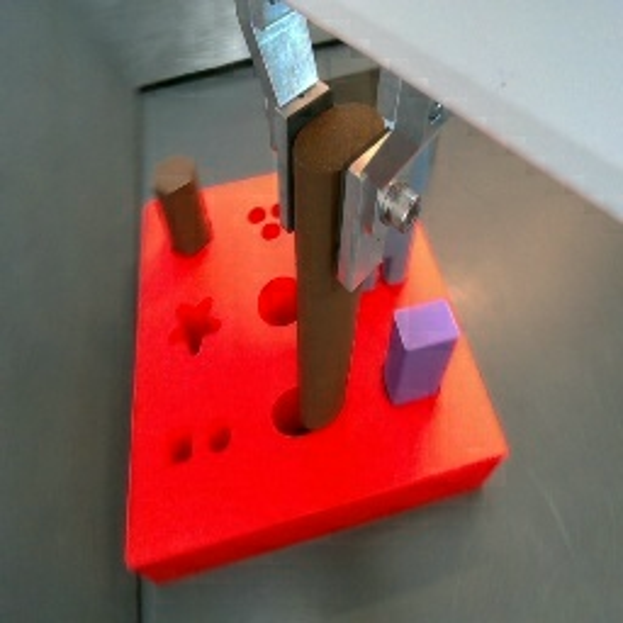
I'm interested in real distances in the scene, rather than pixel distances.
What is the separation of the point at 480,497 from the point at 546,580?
5.0cm

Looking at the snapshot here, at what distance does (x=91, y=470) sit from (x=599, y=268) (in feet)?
1.460

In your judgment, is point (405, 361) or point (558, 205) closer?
point (405, 361)

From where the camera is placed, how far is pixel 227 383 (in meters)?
0.258

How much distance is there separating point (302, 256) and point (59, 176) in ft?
1.008

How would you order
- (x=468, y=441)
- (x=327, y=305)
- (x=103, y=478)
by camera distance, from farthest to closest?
(x=103, y=478) > (x=468, y=441) > (x=327, y=305)

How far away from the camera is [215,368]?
263mm

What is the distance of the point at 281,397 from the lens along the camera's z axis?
9.97 inches

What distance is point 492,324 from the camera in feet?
1.078

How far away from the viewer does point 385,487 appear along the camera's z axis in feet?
0.732

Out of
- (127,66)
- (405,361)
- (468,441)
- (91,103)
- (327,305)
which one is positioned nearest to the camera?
(327,305)

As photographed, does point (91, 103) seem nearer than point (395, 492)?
No

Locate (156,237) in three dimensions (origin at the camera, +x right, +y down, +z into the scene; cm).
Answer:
(-12.5, -4.9, 32.2)

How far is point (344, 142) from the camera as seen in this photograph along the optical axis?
0.124 metres

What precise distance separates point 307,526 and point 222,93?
0.437 metres

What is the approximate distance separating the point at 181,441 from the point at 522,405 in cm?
25.5

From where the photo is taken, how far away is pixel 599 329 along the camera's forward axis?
0.323 metres

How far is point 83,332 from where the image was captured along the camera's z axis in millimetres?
295

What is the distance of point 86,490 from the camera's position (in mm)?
246

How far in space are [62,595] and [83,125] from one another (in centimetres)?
34.0

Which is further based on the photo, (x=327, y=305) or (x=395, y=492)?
(x=395, y=492)

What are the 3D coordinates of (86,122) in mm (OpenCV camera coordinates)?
(-233, -154, 404)

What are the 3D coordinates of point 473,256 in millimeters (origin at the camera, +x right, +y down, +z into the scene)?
(162, -41, 364)
